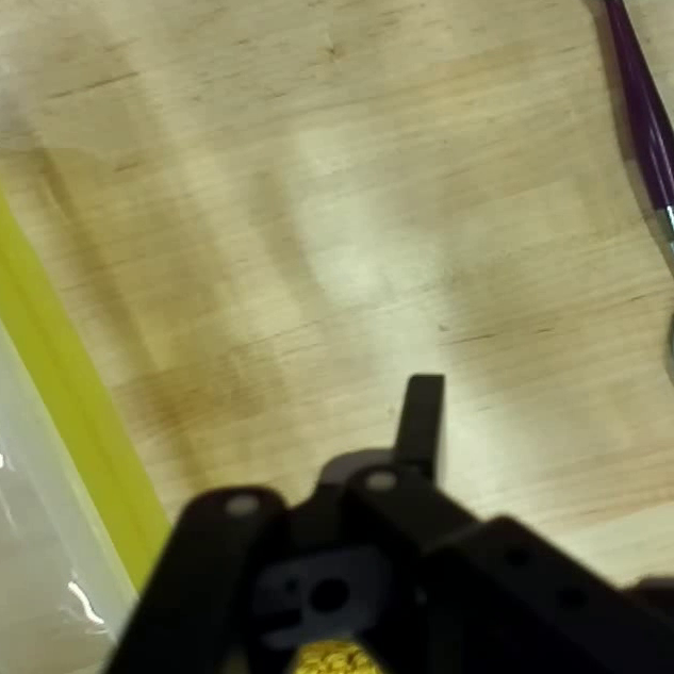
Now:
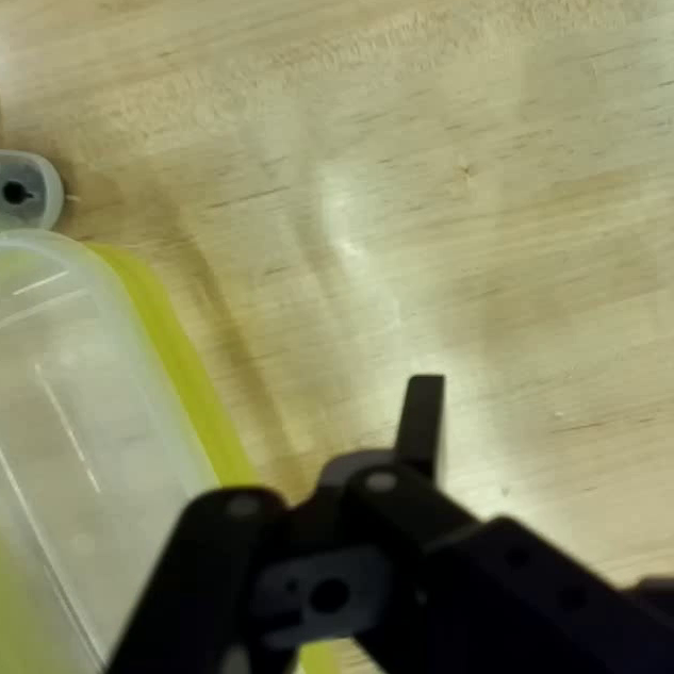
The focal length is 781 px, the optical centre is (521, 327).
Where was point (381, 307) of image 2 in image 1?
[245, 206]
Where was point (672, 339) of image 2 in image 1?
[570, 238]
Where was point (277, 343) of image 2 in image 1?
[132, 248]
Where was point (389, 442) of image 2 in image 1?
[260, 358]
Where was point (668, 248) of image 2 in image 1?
[561, 135]
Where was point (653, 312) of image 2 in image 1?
[547, 208]
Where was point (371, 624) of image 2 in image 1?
on the gripper
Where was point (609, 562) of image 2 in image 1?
[510, 491]
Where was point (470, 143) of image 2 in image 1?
[335, 19]
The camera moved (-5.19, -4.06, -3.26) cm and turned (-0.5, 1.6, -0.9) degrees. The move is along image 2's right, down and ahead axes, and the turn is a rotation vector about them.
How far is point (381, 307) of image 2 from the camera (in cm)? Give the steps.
Match in image 1: (245, 206)
Lens distortion: small
With the camera's turn undone = (245, 206) rotated by (0.5, -1.6, 0.9) degrees = (222, 193)
Shift in x = 222 − 381 = -159 px
Pixels from centre = 222 − 521 = -299 px
Depth = (focal length × move right − pixels from centre × move ahead) / shift = (781 × (-5.19) − (-299) × (-3.26)) / (-159) = (-4053.39 − 974.74) / (-159) = -5028.13 / (-159) = 31.6 cm
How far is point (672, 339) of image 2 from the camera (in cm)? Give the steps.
Match in image 1: (570, 238)
Lens distortion: small
With the camera's turn undone = (570, 238) rotated by (0.5, -1.6, 0.9) degrees = (550, 232)
Shift in x = 550 − 672 = -122 px
Pixels from centre = 550 − 521 = 29 px
Depth = (focal length × move right − pixels from centre × move ahead) / shift = (781 × (-5.19) − 29 × (-3.26)) / (-122) = (-4053.39 − (-94.54)) / (-122) = -3958.85 / (-122) = 32.4 cm
